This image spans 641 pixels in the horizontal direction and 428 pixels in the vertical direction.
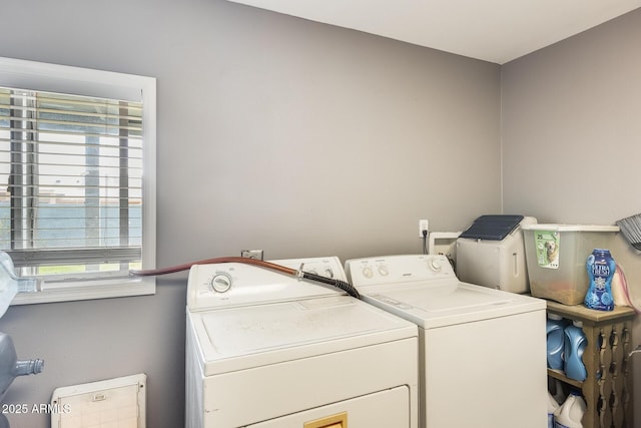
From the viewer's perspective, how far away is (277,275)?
1.61 metres

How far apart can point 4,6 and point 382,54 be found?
1.81 metres

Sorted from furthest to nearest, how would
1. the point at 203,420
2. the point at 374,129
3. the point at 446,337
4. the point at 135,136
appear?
the point at 374,129, the point at 135,136, the point at 446,337, the point at 203,420

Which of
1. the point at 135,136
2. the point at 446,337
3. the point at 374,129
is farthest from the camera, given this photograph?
the point at 374,129

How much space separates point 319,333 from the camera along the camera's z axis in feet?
3.78

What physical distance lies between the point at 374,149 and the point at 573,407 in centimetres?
169

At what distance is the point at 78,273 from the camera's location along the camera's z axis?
58.1 inches

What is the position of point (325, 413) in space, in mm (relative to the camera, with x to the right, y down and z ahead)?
(14, 617, 1047)

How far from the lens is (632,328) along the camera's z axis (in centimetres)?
176

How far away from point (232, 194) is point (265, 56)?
0.76 m

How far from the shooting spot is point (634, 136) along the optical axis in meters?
1.77

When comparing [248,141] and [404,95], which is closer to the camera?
[248,141]

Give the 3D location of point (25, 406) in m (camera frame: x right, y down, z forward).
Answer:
(-1.20, 0.78, 1.37)

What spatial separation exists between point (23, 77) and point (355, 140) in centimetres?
156

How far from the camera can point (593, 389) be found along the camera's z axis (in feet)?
5.26

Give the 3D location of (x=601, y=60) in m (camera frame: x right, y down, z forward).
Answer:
(1.58, -0.86, 1.90)

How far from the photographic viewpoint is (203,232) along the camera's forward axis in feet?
5.46

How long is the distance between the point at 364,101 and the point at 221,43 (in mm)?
852

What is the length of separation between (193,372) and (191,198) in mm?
796

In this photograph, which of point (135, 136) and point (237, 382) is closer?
point (237, 382)

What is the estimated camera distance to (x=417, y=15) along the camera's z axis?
1834 mm

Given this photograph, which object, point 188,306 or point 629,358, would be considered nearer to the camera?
point 188,306

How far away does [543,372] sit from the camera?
1499 millimetres
